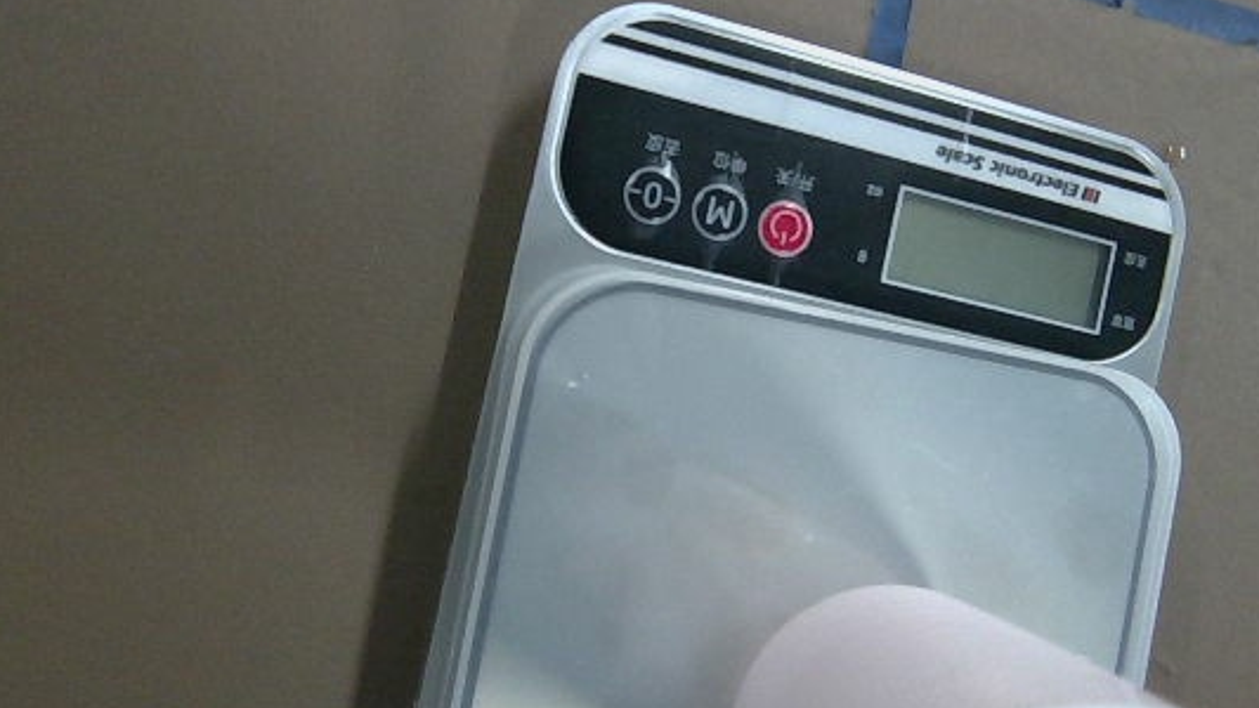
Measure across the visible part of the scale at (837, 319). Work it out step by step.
Actual size ≈ 14.7 cm
Edges: (480, 426), (1160, 578)
Apparent size = √((1160 - 480)² + (578 - 426)²) = 697 px
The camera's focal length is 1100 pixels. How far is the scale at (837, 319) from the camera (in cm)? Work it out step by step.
Distance = focal length · actual size / apparent size = 1100 · 14.7 / 697 = 23.2 cm
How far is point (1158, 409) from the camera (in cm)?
23.6
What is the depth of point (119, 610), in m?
0.214
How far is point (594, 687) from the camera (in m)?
0.207
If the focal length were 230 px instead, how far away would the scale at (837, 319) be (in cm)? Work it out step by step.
Distance = focal length · actual size / apparent size = 230 · 14.7 / 697 = 4.9 cm
